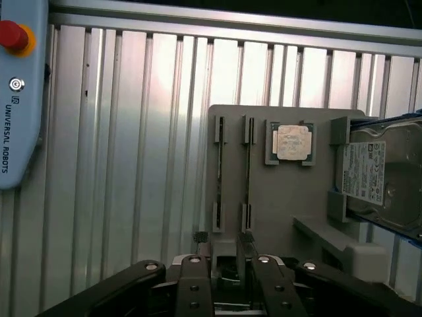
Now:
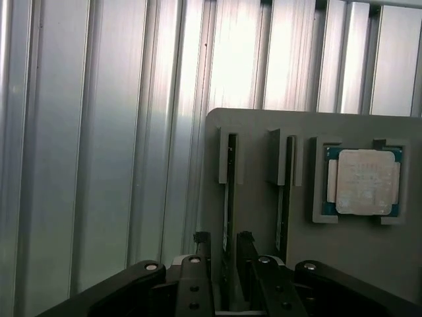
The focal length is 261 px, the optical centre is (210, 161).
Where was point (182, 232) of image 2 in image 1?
[196, 172]
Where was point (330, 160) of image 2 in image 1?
[274, 131]
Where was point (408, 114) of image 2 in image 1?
[320, 106]
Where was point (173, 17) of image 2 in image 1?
[190, 55]
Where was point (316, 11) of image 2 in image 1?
[268, 49]
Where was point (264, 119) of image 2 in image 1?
[239, 110]
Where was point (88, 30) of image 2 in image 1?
[143, 63]
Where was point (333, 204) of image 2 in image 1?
[276, 154]
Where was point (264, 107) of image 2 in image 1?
[239, 104]
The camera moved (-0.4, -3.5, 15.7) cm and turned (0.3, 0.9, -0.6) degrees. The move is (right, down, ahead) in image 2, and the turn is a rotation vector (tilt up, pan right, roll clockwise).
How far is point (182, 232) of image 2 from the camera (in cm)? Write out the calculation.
Match in image 1: (196, 172)
Lens distortion: small
With the camera's turn undone = (196, 172) rotated by (-0.3, -0.9, 0.6) degrees = (192, 173)
Shift in y = 173 - 232 = -59 px
Pixels from centre = 173 - 161 = 12 px
Depth = (focal length × move down - pixels from centre × move ahead) / shift = (261 × (-3.5) - 12 × 15.7) / (-59) = (-913.5 - 188.4) / (-59) = -1101.9 / (-59) = 18.7 cm
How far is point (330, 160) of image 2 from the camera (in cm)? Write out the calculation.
Match in image 1: (274, 131)
Lens distortion: small
With the camera's turn undone = (274, 131) rotated by (-0.3, -0.9, 0.6) degrees = (270, 133)
Shift in x = 270 - 330 = -60 px
Pixels from centre = 270 - 210 = 60 px
Depth = (focal length × move right - pixels from centre × move ahead) / shift = (261 × (-0.4) - 60 × 15.7) / (-60) = (-104.4 - 942) / (-60) = -1046.4 / (-60) = 17.4 cm
